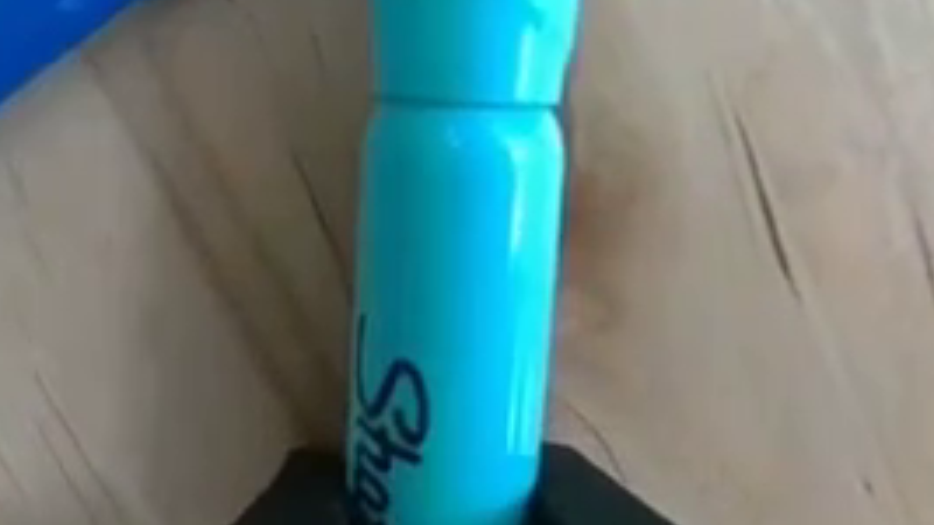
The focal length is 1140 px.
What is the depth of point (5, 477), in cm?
10.2
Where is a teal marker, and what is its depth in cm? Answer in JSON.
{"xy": [460, 197], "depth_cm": 7.8}
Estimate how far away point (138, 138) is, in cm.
9.5
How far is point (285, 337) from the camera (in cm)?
10.0
